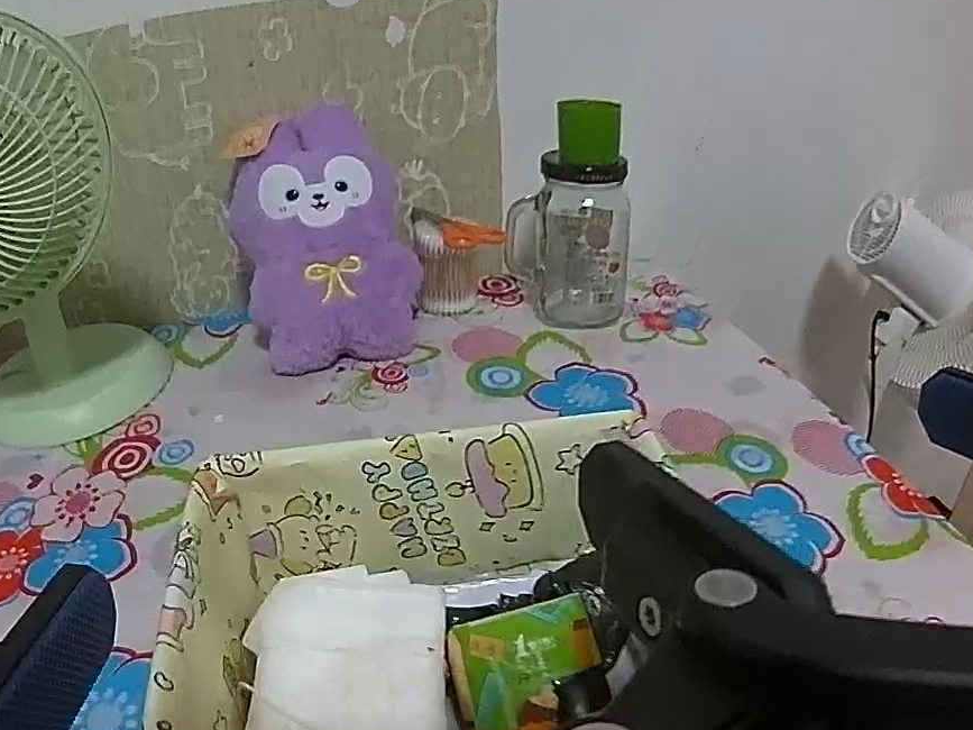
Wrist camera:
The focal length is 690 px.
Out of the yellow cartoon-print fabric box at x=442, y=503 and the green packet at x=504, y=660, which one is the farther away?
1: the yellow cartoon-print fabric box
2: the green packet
1: the yellow cartoon-print fabric box
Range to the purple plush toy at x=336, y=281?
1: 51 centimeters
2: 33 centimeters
1: 51 centimeters
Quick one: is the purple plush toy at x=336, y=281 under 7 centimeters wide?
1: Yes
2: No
2: No
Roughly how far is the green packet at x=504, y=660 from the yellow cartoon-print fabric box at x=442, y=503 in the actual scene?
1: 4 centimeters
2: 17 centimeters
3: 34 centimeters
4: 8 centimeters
4: 8 centimeters
